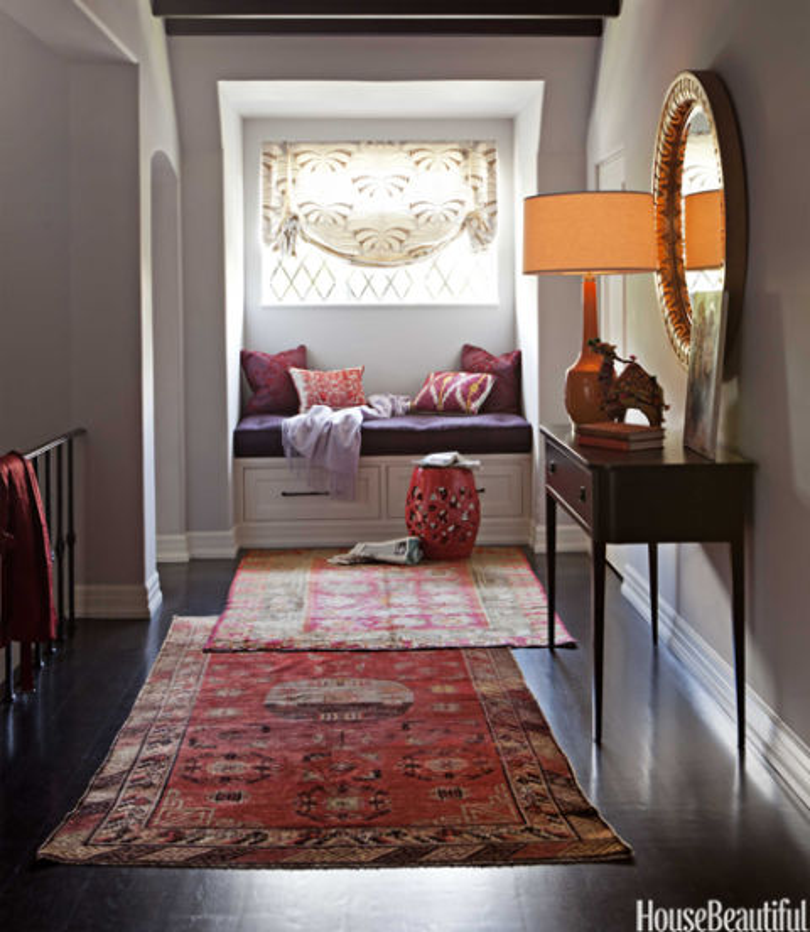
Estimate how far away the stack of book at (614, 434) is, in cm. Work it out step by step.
Edge pixels: (574, 434), (664, 438)
True size ≈ 28.4 cm
Apparent size = sqrt((664 - 574)^2 + (438 - 434)^2) = 90 px
Focal length ≈ 1180 px
Distance from the camera = focal length * true size / apparent size = 1180 * 28.4 / 90 = 372.4 cm
